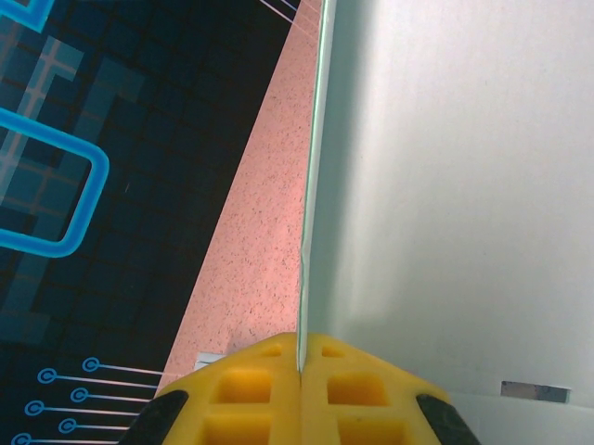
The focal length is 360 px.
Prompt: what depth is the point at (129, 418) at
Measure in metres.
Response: About 0.448 m from the camera.

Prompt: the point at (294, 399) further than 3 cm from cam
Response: Yep.

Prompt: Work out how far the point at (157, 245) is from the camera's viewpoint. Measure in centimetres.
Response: 44.3 cm or so.

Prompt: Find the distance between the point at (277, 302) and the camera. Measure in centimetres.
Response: Maybe 29.6 cm.

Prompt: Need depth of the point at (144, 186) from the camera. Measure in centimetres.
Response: That's 43.0 cm.

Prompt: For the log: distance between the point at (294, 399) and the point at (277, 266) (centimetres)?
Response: Roughly 25.4 cm in a straight line.

